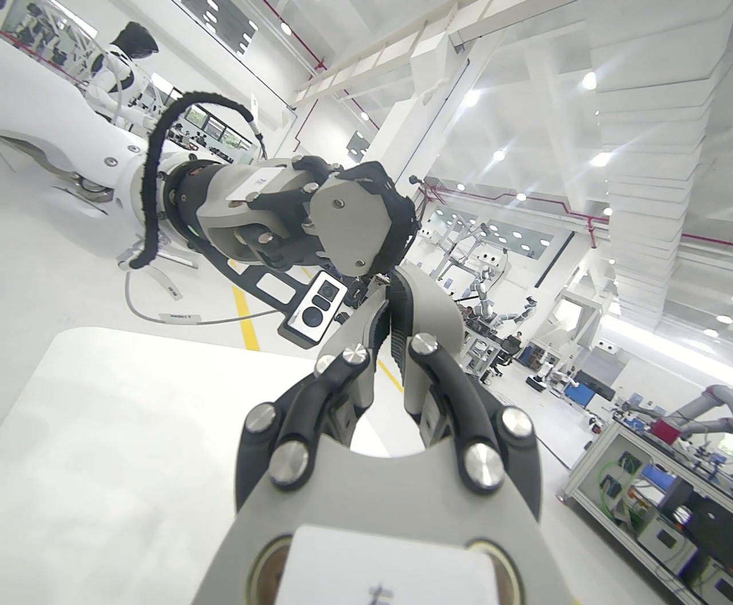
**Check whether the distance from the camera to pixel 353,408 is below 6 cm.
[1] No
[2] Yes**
1

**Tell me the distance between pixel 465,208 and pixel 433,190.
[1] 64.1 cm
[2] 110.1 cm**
2

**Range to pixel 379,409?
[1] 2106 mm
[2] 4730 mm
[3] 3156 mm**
1

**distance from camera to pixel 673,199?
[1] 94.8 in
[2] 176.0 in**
2

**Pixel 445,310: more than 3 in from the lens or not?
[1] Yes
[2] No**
1

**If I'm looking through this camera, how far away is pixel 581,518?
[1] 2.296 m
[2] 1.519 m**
1

